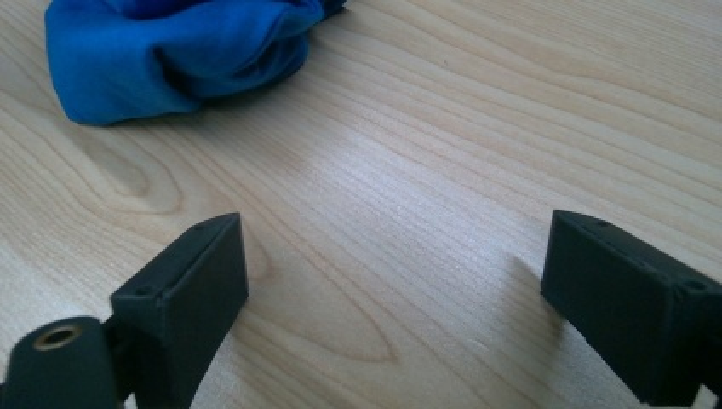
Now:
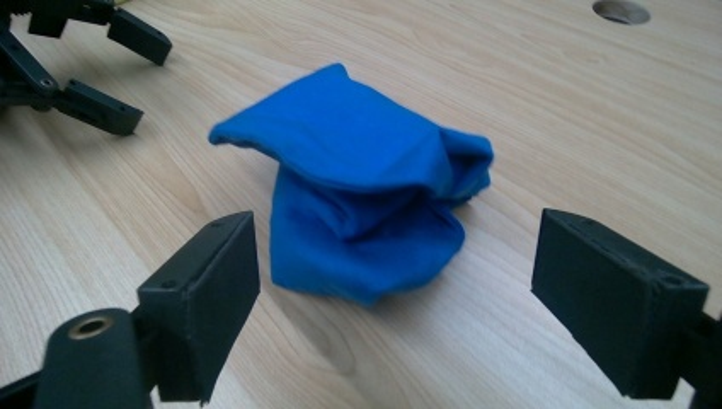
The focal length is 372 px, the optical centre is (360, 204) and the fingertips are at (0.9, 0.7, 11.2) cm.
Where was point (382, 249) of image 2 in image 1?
[178, 20]
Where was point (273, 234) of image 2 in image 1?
[49, 39]
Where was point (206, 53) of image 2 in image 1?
out of view
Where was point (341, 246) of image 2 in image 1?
[121, 21]
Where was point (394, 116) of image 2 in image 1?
out of view
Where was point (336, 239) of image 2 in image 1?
[115, 15]
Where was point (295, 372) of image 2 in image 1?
[94, 219]
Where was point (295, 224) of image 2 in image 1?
[69, 15]
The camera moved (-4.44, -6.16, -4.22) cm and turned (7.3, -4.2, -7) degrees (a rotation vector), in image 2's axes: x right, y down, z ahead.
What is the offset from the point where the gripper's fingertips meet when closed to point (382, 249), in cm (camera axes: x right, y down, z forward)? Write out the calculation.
Match in image 1: (178, 20)
Lens distortion: small
With the camera's turn undone = (178, 20) rotated by (-7.3, 4.2, 7) degrees = (238, 63)
Disparity in y = 63 − 249 = -186 px
Pixels from centre = 63 − 204 = -141 px
Depth = (focal length × move down − pixels from centre × move ahead) ÷ disparity = (372 × (-6.16) − (-141) × (-4.22)) ÷ (-186) = (-2291.52 − 595.02) ÷ (-186) = -2886.54 ÷ (-186) = 15.5 cm
Right of the camera = (x − centre x) × depth ÷ focal length = (382 − 360) × 15.5 ÷ 372 = 0.9 cm
Down from the camera = (y − centre y) × depth ÷ focal length = (249 − 204) × 15.5 ÷ 372 = 1.9 cm
From the fingertips = (right, down, depth) − fingertips = (0.9, 1.9, 15.5) − (0.9, 0.7, 11.2) = (0.0, 1.2, 4.3) cm
Would the fingertips close on that exact spot? no
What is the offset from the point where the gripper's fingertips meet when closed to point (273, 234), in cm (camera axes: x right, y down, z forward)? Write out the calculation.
Match in image 1: (49, 39)
Lens distortion: small
With the camera's turn undone = (49, 39) rotated by (-7.3, 4.2, 7) degrees = (123, 69)
Disparity in y = 69 − 234 = -165 px
Pixels from centre = 69 − 204 = -135 px
Depth = (focal length × move down − pixels from centre × move ahead) ÷ disparity = (372 × (-6.16) − (-135) × (-4.22)) ÷ (-165) = (-2291.52 − 569.7) ÷ (-165) = -2861.22 ÷ (-165) = 17.3 cm
Right of the camera = (x − centre x) × depth ÷ focal length = (273 − 360) × 17.3 ÷ 372 = -4.0 cm
Down from the camera = (y − centre y) × depth ÷ focal length = (234 − 204) × 17.3 ÷ 372 = 1.4 cm
From the fingertips = (right, down, depth) − fingertips = (-4.0, 1.4, 17.3) − (0.9, 0.7, 11.2) = (-4.9, 0.7, 6.1) cm
Would the fingertips close on that exact spot? no
